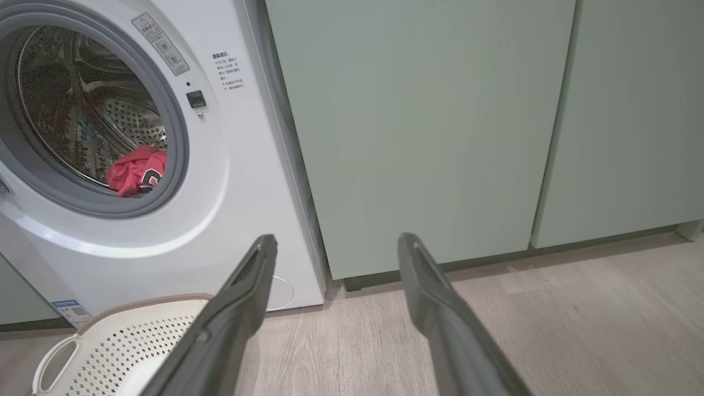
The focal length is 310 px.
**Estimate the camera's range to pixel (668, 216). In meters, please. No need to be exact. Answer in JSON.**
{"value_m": 0.66}

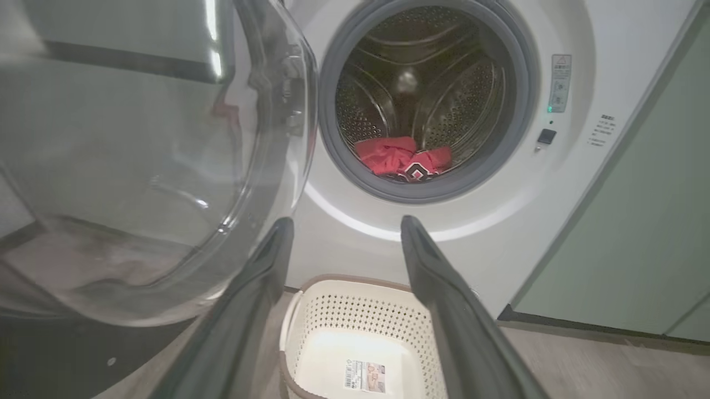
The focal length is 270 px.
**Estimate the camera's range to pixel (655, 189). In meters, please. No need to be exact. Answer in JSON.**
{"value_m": 0.46}

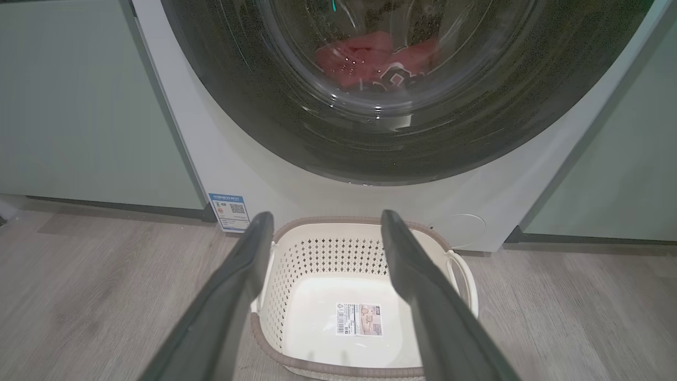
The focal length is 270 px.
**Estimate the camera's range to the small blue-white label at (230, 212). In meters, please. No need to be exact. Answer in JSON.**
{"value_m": 0.57}

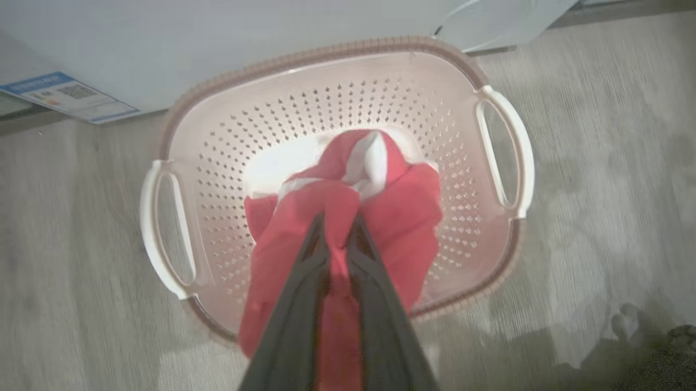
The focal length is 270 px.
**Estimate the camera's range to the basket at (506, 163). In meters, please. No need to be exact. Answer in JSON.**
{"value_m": 0.43}

